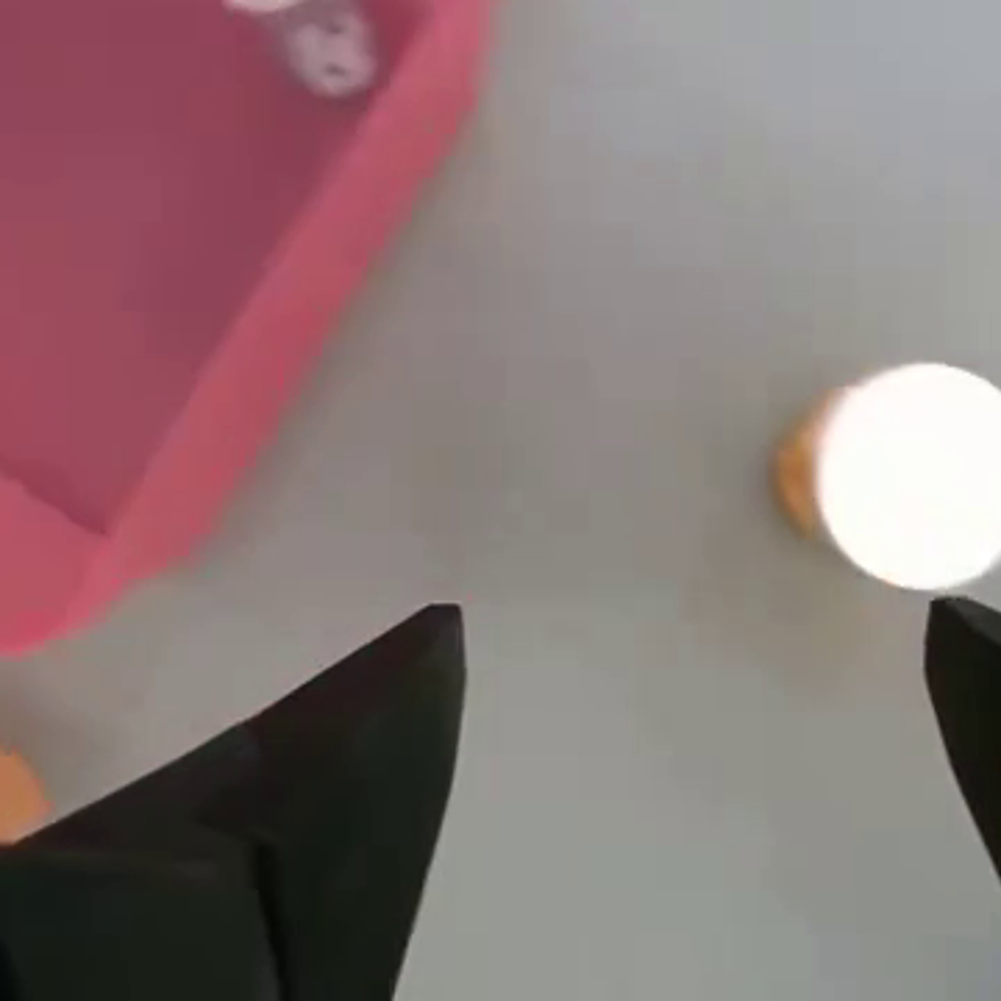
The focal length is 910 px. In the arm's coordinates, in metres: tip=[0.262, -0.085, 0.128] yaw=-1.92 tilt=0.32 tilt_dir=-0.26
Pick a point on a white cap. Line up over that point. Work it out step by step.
White cap: pixel (927, 476)
Going straight down, the gripper lands at: (681, 538)
Offset right in the image ≈ 0.049 m
Offset up in the image ≈ 0.019 m
Image right, in the arm's axes = (cos(yaw), sin(yaw)) = (cos(-1.92), sin(-1.92)) = (-0.342, -0.940)
Image up, in the arm's axes = (-sin(yaw), cos(yaw)) = (0.940, -0.342)
Move = offset right × image right + offset up × image up = 0.049 × (-0.342, -0.940) + 0.019 × (0.940, -0.342) = (0.001, -0.053) m
Target = tip + move = (0.262, -0.085) + (0.001, -0.053) = (0.263, -0.138) m
Distance to move = √(0.001² + (-0.053)²) = 0.053 m
Lined up to begin with (within 0.02 m)? 0.053 ≥ 0.02, so no
